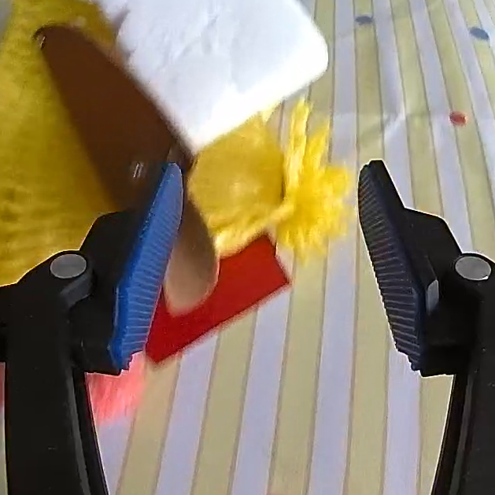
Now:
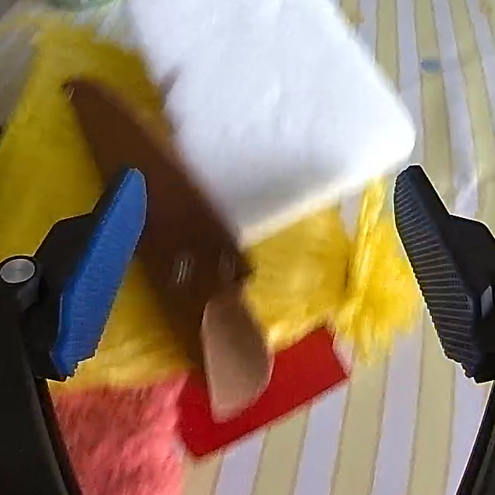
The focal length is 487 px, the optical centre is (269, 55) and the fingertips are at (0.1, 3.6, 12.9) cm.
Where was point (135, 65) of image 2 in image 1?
[95, 11]
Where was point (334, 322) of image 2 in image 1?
[275, 230]
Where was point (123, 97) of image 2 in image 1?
[87, 36]
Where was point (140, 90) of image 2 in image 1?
[99, 29]
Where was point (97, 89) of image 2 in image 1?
[65, 31]
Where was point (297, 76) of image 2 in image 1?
[223, 2]
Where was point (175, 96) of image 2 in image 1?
[126, 28]
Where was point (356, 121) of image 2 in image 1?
[275, 39]
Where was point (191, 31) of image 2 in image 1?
out of view
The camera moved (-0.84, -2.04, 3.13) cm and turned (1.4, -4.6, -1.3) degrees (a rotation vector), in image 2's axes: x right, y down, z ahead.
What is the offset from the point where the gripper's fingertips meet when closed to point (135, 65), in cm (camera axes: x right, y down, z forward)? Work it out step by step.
Match in image 1: (95, 11)
Lens distortion: too large to triangulate
Estimated depth ≈ 18.9 cm
Right of the camera = (x − centre x) × depth / focal length = (135 − 269) × 18.9 / 487 = -5.2 cm
Down from the camera = (y − centre y) × depth / focal length = (65 − 55) × 18.9 / 487 = 0.4 cm
Offset = (right, down, depth) − fingertips = (-5.2, 0.4, 18.9) − (0.1, 3.6, 12.9) = (-5.3, -3.2, 6.0) cm
Would closing now pinch that exact spot? no
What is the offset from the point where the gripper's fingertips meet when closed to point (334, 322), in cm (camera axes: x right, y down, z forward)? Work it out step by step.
Match in image 1: (275, 230)
Lens distortion: too large to triangulate
Estimated depth ≈ 15.6 cm
Right of the camera ≈ 2.4 cm
Down from the camera ≈ 9.7 cm
Offset = (right, down, depth) − fingertips = (2.4, 9.7, 15.6) − (0.1, 3.6, 12.9) = (2.3, 6.1, 2.7) cm
Would closing now pinch that exact spot? no
